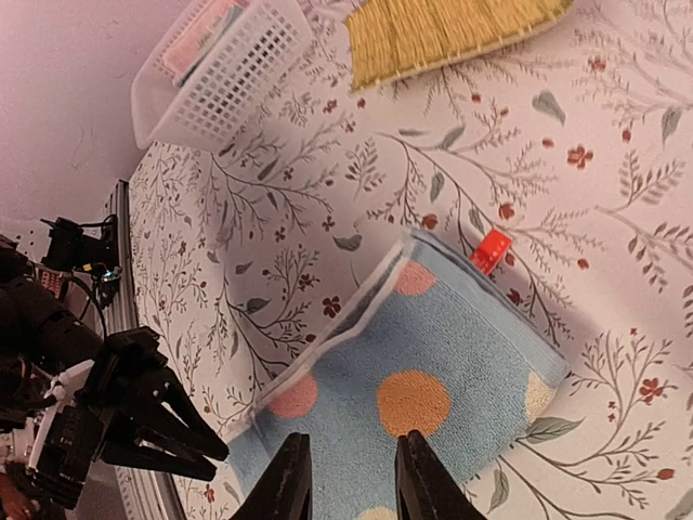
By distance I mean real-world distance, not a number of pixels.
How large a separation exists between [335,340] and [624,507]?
20.7cm

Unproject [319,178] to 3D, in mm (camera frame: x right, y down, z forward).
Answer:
(-25, -69, 319)

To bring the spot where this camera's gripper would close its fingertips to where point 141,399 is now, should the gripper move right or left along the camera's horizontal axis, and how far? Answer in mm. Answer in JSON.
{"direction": "left", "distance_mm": 126}

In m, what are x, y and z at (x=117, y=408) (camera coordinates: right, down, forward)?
(-0.140, 0.092, 0.181)

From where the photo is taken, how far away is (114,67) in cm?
54.8

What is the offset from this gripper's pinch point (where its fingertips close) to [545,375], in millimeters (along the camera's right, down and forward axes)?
(95, 6, 64)

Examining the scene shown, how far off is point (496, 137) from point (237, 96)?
29.2cm

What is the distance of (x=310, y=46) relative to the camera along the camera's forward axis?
1.324 feet

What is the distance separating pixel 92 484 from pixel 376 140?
0.700 meters

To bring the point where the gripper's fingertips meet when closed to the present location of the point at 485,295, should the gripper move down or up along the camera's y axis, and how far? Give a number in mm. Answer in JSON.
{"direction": "up", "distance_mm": 32}

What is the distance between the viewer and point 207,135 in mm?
395

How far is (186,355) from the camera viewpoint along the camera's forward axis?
0.363m

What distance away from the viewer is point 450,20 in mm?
275

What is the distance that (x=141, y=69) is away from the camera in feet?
1.747

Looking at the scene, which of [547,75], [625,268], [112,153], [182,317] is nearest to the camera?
[625,268]

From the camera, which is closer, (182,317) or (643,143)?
(643,143)

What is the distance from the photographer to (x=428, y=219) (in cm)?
24.4

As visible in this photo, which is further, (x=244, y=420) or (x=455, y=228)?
(x=244, y=420)

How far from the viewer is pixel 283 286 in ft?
1.003

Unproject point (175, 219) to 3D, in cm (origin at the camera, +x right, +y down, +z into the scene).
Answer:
(-23.5, -5.2, 46.6)

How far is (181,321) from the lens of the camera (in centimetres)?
38.7

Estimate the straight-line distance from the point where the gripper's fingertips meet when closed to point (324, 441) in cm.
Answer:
14.9

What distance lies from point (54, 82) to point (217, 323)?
0.610m

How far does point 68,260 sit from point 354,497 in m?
0.585

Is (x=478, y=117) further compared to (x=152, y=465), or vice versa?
(x=478, y=117)

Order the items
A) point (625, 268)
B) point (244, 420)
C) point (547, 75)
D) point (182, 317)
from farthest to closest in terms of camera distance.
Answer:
point (182, 317) > point (244, 420) > point (547, 75) > point (625, 268)

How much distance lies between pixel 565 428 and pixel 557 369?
3.8 centimetres
